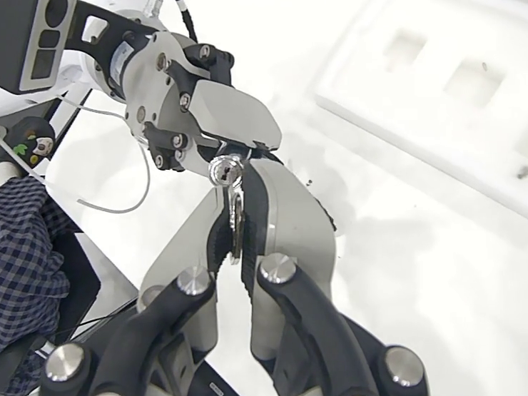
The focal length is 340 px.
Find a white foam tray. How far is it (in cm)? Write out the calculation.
Pixel: (503, 93)
Opposite edges: (435, 166), (522, 3)
Size in pixels = √((522 - 435)² + (166 - 3)²) = 185 px
Actual size ≈ 21.6 cm
Depth = focal length × actual size / size in pixels = 340 × 21.6 / 185 = 39.7 cm
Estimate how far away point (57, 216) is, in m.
0.788
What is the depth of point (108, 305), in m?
1.310
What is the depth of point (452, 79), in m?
0.399
